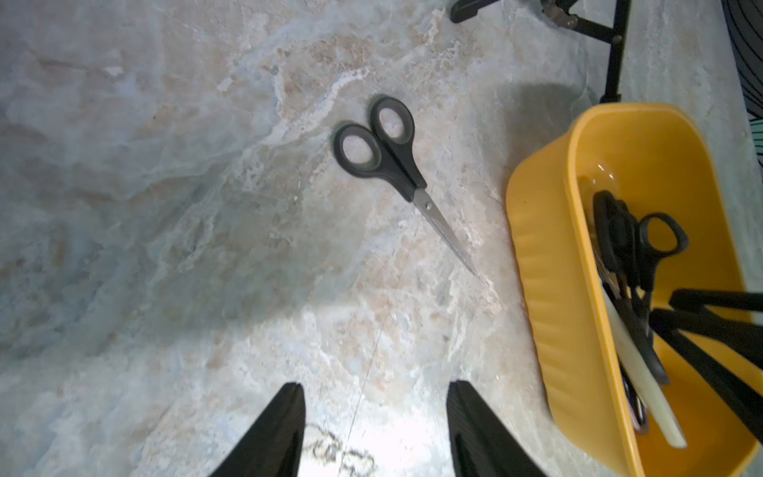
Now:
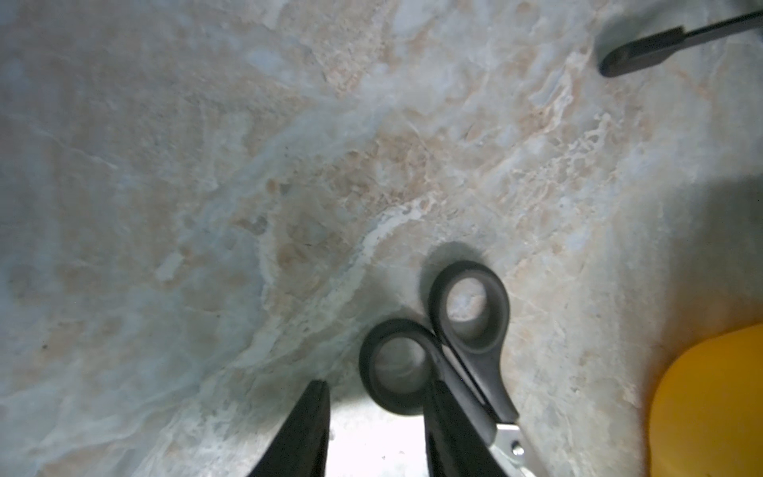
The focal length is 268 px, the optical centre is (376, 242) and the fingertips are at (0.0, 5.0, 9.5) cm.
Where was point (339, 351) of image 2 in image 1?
[321, 144]
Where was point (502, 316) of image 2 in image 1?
[411, 128]
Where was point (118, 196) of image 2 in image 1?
[197, 45]
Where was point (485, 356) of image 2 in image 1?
[403, 146]
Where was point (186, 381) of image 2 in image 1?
[234, 147]
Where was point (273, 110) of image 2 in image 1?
[279, 15]
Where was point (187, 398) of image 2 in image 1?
[235, 157]
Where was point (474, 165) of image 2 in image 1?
[389, 56]
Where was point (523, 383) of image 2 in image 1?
[430, 177]
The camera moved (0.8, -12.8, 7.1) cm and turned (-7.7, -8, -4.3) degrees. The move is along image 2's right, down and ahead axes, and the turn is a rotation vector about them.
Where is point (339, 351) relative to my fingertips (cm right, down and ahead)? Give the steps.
In image 1: (321, 144)
Lens distortion: small
Without the rotation = (321, 144) rotated by (7.7, 8, 4.3) degrees = (366, 100)
Parallax in y = 100 − 351 = -251 px
Pixels from centre = 100 − 242 = -142 px
Depth = (focal length × move down − pixels from centre × move ahead) ÷ parallax = (268 × (-12.8) − (-142) × 7.1) ÷ (-251) = (-3430.4 − (-1008.2)) ÷ (-251) = -2422.2 ÷ (-251) = 9.7 cm
Right of the camera ≈ -1.3 cm
Down from the camera ≈ 3.7 cm
Offset = (right, down, depth) − fingertips = (-1.3, 3.7, 9.7) − (0.0, 5.0, 9.5) = (-1.3, -1.3, 0.2) cm
Between the fingers? maybe
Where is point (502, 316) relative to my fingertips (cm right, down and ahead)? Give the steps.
In image 1: (411, 128)
Lens distortion: small
Without the rotation = (411, 128) rotated by (7.7, 8, 4.3) degrees = (465, 83)
Parallax in y = 83 − 316 = -233 px
Pixels from centre = 83 − 242 = -159 px
Depth = (focal length × move down − pixels from centre × move ahead) ÷ parallax = (268 × (-12.8) − (-159) × 7.1) ÷ (-233) = (-3430.4 − (-1128.9)) ÷ (-233) = -2301.5 ÷ (-233) = 9.9 cm
Right of the camera ≈ 4.6 cm
Down from the camera ≈ 2.5 cm
Offset = (right, down, depth) − fingertips = (4.6, 2.5, 9.9) − (0.0, 5.0, 9.5) = (4.6, -2.5, 0.4) cm
Between the fingers? no
